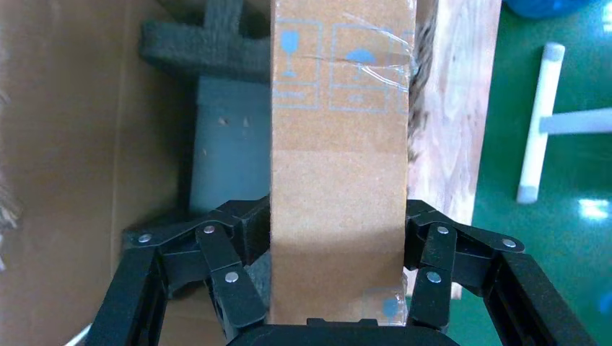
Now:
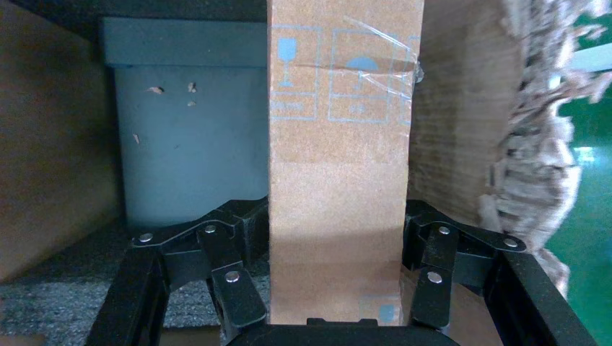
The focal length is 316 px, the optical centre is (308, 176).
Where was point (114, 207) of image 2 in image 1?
[179, 195]
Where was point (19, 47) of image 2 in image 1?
[152, 91]
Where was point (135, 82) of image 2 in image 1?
[210, 114]
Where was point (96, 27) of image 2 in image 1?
[193, 79]
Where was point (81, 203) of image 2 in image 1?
[162, 189]
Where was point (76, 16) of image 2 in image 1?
[185, 73]
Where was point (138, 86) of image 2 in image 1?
[212, 117]
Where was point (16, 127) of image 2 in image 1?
[143, 137]
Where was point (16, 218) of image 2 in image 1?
[134, 192]
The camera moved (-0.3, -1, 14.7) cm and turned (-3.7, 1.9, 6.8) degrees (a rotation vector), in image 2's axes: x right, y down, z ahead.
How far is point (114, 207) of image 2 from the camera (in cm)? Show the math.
In image 1: (179, 195)
Lens distortion: small
Corrected for the turn = (179, 195) rotated by (3.7, -1.9, -6.8) degrees = (169, 191)
Shift in x = 169 - 114 = 55 px
Pixels from centre = 169 - 308 = -139 px
Depth = (focal length * move right - pixels from centre * move ahead) / shift = (316 * (-0.3) - (-139) * 14.7) / 55 = (-94.8 - (-2043.3)) / 55 = 1948.5 / 55 = 35.4 cm
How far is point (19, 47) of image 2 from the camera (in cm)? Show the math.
In image 1: (152, 91)
Lens distortion: small
Corrected for the turn = (152, 91) rotated by (3.7, -1.9, -6.8) degrees = (125, 88)
Shift in x = 125 - 19 = 106 px
Pixels from centre = 125 - 308 = -183 px
Depth = (focal length * move right - pixels from centre * move ahead) / shift = (316 * (-0.3) - (-183) * 14.7) / 106 = (-94.8 - (-2690.1)) / 106 = 2595.3 / 106 = 24.5 cm
